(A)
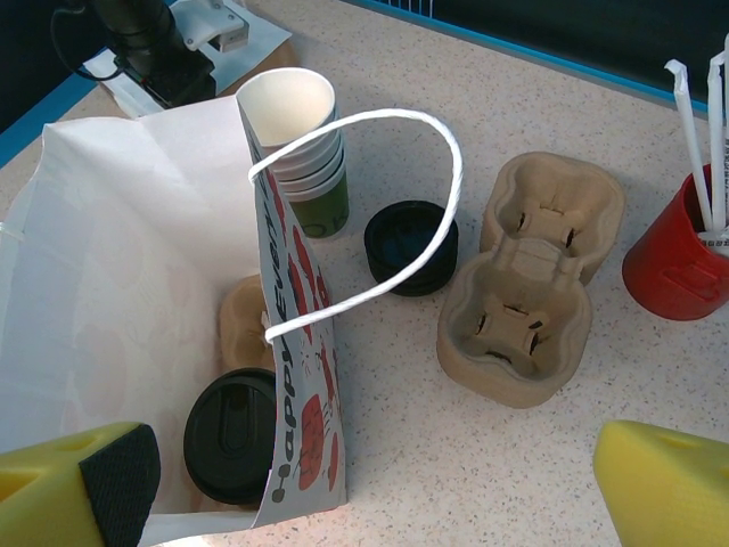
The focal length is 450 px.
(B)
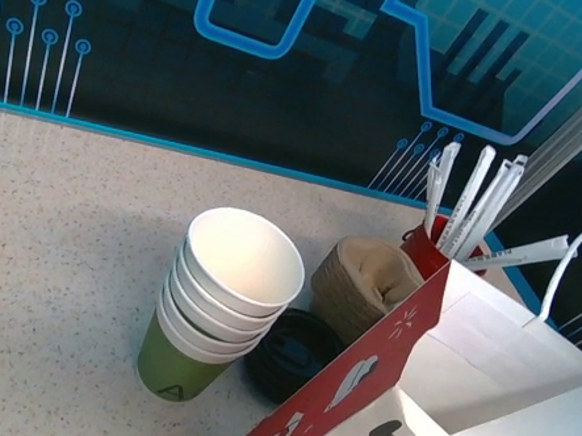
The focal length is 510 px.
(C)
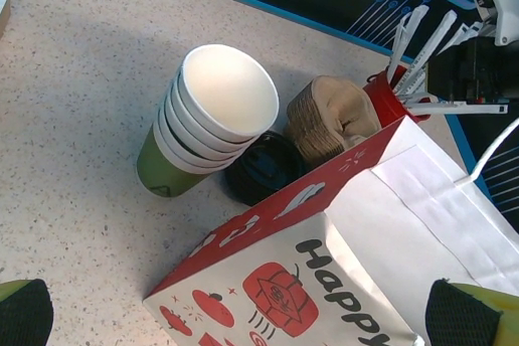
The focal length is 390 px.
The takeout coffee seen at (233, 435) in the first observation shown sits 11.6 in from the camera.
